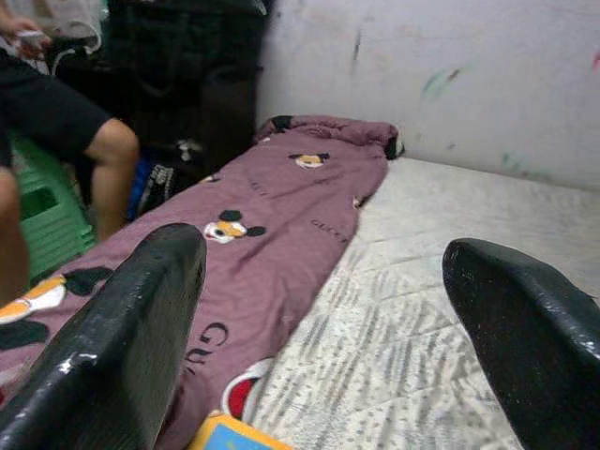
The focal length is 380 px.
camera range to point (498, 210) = 1.051 m
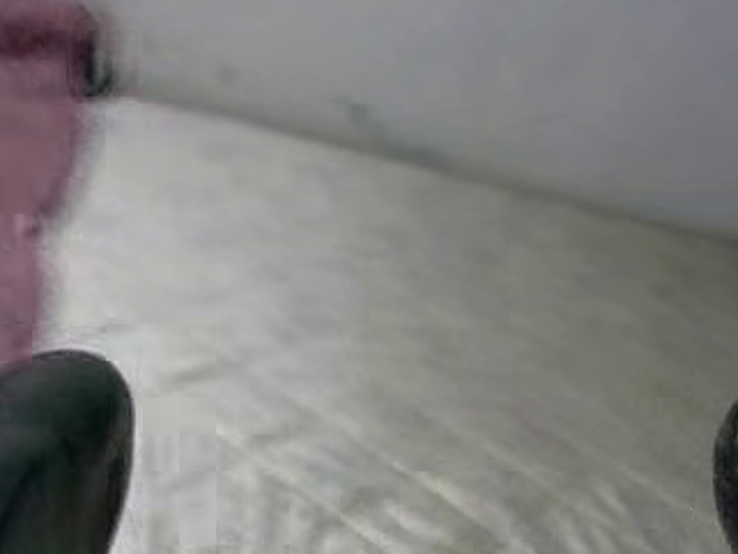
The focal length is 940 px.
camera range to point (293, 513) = 0.653 m
